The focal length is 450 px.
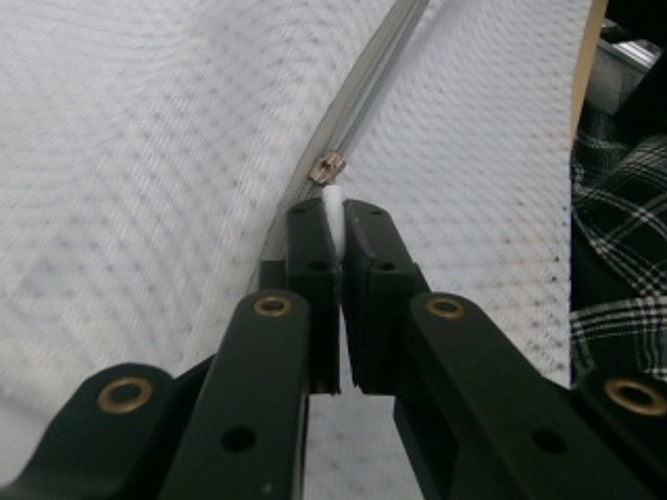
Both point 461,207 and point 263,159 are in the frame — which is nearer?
point 263,159

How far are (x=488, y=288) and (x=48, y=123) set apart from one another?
15.9 centimetres

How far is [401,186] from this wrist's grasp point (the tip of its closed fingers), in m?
0.067

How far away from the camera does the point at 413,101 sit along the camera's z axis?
185mm

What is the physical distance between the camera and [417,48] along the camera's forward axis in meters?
0.192

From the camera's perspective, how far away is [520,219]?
17.9 centimetres

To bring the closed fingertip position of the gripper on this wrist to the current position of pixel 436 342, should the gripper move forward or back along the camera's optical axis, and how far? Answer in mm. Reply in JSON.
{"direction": "back", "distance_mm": 46}

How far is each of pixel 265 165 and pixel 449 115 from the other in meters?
0.098

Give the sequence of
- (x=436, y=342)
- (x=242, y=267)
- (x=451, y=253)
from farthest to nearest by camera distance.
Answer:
(x=451, y=253), (x=242, y=267), (x=436, y=342)

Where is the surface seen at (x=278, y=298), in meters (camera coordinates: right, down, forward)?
(-0.010, 0.008, 0.077)

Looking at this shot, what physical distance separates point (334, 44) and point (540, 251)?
107 mm

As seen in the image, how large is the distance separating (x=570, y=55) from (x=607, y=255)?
0.117m

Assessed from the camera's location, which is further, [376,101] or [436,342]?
[376,101]

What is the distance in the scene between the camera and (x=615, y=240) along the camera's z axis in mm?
275

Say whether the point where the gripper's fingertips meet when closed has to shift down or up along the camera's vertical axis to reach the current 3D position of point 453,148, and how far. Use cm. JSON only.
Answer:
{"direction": "up", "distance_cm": 4.7}

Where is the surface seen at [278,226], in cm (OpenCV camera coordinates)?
(-1.5, -0.6, 12.2)

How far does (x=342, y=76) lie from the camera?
0.490 feet

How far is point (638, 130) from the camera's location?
1.366ft

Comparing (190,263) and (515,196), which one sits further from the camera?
(515,196)

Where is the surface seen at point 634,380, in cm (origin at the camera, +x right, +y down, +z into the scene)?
(4.2, 1.8, 6.6)

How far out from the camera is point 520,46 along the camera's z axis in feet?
0.717

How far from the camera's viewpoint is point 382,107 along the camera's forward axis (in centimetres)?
17.7

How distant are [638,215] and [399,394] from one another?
0.861 feet

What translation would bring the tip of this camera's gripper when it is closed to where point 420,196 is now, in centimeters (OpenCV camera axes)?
(2.9, -2.6, 5.6)

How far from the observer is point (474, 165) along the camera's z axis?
18.4cm

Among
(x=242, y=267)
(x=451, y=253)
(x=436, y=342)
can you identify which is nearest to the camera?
(x=436, y=342)

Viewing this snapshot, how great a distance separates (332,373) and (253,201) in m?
0.056
